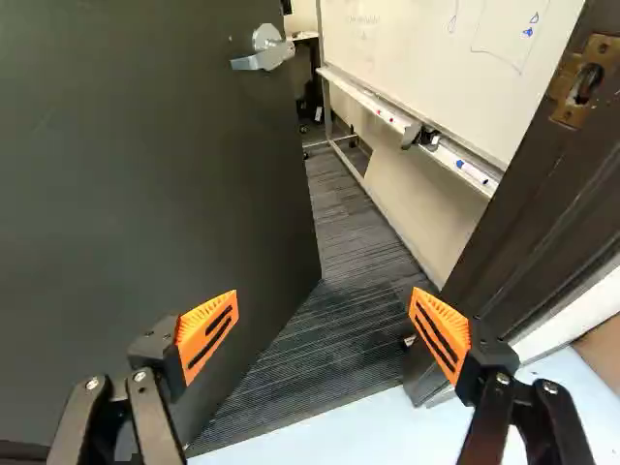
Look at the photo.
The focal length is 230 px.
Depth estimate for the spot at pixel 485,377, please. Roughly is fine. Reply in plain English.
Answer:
Measured from the camera, the spot at pixel 485,377 is 11 centimetres away.
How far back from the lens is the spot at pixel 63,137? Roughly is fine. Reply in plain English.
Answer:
In this image, the depth of the spot at pixel 63,137 is roughly 31 centimetres.
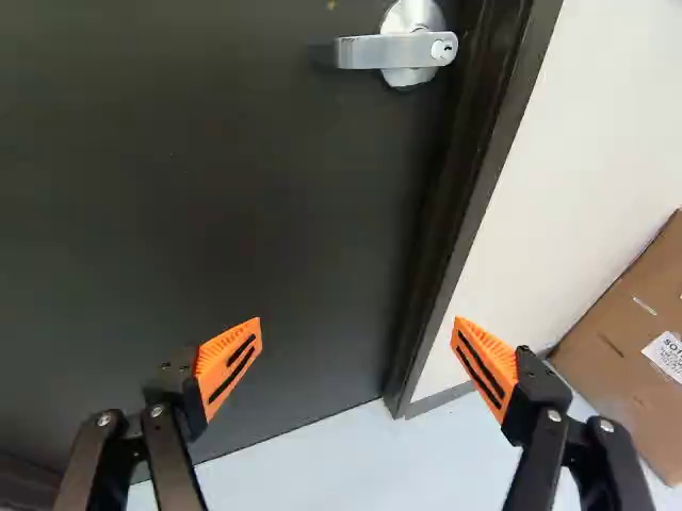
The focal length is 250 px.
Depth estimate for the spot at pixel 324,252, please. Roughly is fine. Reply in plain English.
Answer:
Measured from the camera, the spot at pixel 324,252 is 43 centimetres away.
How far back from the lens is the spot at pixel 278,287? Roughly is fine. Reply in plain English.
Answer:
In this image, the depth of the spot at pixel 278,287 is roughly 45 centimetres.
